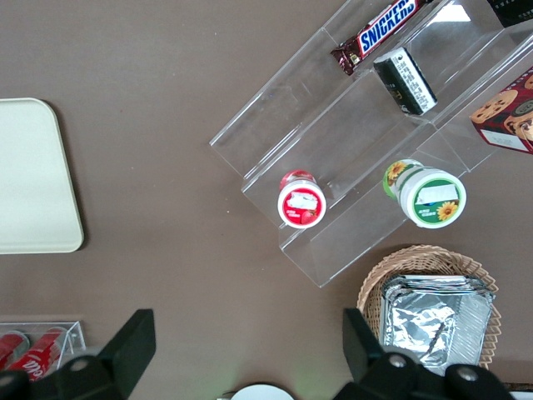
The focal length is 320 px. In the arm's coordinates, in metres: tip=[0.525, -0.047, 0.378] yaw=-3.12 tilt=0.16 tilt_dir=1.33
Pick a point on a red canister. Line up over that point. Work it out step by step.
Red canister: at (300, 201)
Spot straight below the gripper: (272, 178)
Offset right in the picture: about 0.034 m
Offset up in the picture: about -0.008 m
Picture right, in the arm's axes = (cos(yaw), sin(yaw)) = (cos(-3.12), sin(-3.12)) = (-1.000, -0.022)
Picture up, in the arm's axes = (-sin(yaw), cos(yaw)) = (0.022, -1.000)
Move = offset right * picture right + offset up * picture up = 0.034 * (-1.000, -0.022) + (-0.008) * (0.022, -1.000) = (-0.034, 0.007) m
Target = tip + move = (0.525, -0.047) + (-0.034, 0.007) = (0.491, -0.040) m
Distance to move = sqrt((-0.034)^2 + 0.007^2) = 0.035 m
Lined up already (within 0.02 m)? 0.035 >= 0.02, so no
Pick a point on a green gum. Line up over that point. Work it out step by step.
Green gum: at (429, 196)
Spot straight below the gripper: (272, 178)
Offset right in the picture: about 0.148 m
Offset up in the picture: about 0.014 m (as if seen from straight overhead; perspective puts the point's pixel below the landing spot)
Picture right, in the arm's axes = (cos(yaw), sin(yaw)) = (cos(-3.12), sin(-3.12)) = (-1.000, -0.022)
Picture up, in the arm's axes = (-sin(yaw), cos(yaw)) = (0.022, -1.000)
Move = offset right * picture right + offset up * picture up = 0.148 * (-1.000, -0.022) + 0.014 * (0.022, -1.000) = (-0.148, -0.017) m
Target = tip + move = (0.525, -0.047) + (-0.148, -0.017) = (0.377, -0.064) m
Distance to move = sqrt((-0.148)^2 + (-0.017)^2) = 0.149 m
Lined up already (within 0.02 m)? 0.149 >= 0.02, so no
